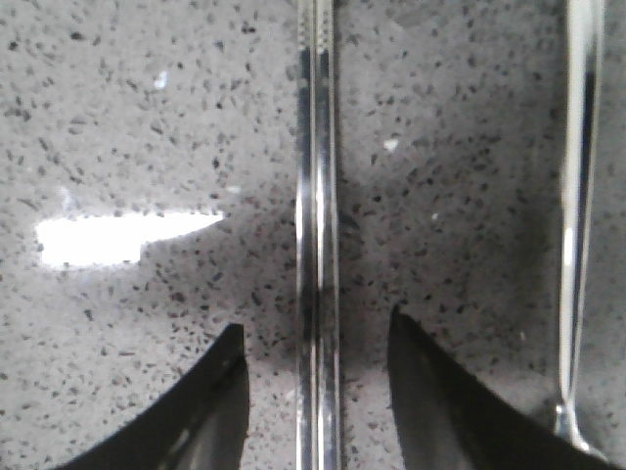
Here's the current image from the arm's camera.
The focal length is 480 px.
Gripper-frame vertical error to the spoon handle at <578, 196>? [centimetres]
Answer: It's 3.4 cm up.
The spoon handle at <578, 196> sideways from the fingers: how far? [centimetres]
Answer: Best guess: 6.5 cm to the right.
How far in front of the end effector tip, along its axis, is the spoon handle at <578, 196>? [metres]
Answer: 0.021 m.
